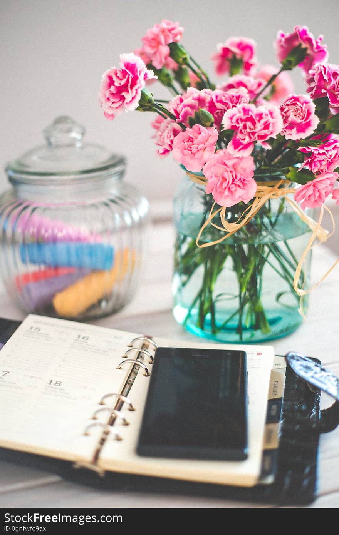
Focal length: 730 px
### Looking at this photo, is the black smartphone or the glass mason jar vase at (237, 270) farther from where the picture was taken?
glass mason jar vase

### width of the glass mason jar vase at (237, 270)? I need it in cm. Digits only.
11.8

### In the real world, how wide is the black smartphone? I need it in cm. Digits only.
6.9

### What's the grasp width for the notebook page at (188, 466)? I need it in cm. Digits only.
9.9

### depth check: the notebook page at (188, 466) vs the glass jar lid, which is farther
glass jar lid

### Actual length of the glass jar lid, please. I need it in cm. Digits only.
9.9

